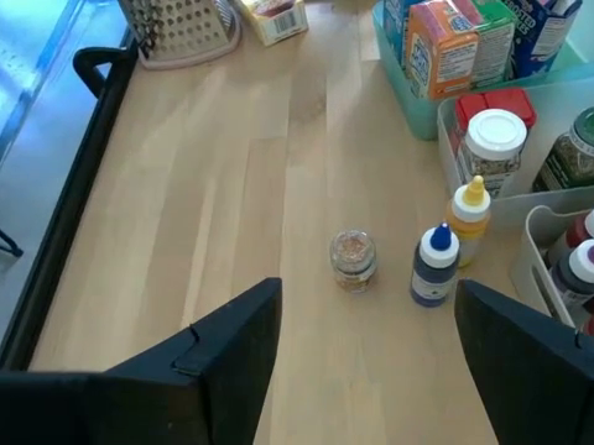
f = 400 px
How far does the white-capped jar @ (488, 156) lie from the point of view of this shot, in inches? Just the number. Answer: 12.4
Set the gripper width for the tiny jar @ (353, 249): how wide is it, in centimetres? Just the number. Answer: 3.8
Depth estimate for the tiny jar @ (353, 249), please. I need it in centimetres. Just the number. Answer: 33.9
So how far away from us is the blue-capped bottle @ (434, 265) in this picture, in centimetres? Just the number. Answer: 29.1
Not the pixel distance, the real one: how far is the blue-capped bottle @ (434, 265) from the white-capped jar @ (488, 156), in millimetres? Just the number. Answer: 100
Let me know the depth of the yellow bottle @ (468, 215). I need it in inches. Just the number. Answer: 11.9
